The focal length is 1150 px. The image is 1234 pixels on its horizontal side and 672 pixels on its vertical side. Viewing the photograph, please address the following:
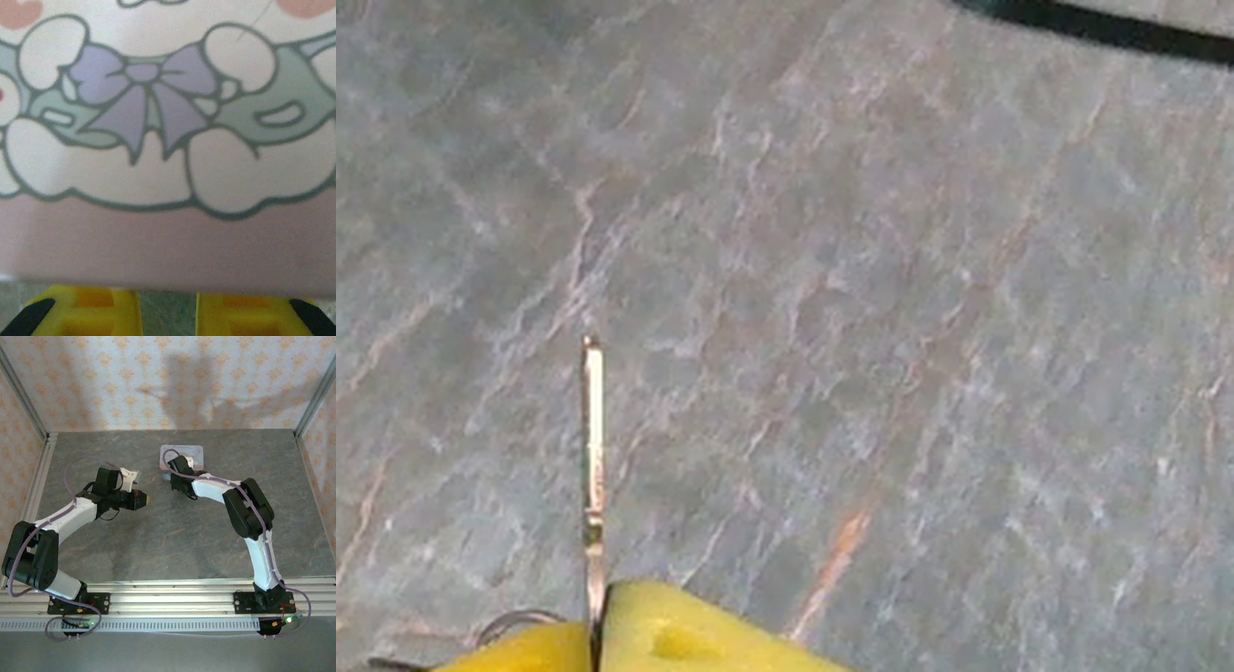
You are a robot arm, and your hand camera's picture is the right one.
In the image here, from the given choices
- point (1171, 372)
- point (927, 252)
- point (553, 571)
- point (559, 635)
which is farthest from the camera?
point (1171, 372)

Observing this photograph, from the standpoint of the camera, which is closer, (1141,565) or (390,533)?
(390,533)

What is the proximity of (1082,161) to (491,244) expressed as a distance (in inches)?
8.09

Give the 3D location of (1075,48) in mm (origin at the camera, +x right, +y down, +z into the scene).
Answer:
(88, -90, 370)

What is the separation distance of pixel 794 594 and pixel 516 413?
7.7 cm

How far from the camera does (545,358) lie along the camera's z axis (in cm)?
22.3

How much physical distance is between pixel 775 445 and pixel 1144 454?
0.458ft

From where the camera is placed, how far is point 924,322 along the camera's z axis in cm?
30.1

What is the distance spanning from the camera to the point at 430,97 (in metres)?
0.214

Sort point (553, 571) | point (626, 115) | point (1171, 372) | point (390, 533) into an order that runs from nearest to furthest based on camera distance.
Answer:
point (390, 533) → point (553, 571) → point (626, 115) → point (1171, 372)

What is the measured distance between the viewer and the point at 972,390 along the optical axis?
0.308m

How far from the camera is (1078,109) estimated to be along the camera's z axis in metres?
0.365

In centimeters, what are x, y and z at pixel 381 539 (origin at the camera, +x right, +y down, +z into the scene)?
(-7.0, 3.6, 19.5)

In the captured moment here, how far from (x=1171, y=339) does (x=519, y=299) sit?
227mm

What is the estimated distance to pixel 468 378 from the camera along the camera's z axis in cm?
21.1

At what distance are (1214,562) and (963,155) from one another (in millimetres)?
143

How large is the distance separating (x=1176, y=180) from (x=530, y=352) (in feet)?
0.828

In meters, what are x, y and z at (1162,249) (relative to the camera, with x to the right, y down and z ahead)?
(0.115, -0.028, 0.381)

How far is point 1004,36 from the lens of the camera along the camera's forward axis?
34.7 centimetres

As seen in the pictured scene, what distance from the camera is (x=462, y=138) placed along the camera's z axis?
0.218 m

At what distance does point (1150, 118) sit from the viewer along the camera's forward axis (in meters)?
0.391

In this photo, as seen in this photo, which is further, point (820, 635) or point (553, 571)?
point (820, 635)

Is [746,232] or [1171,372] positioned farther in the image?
[1171,372]
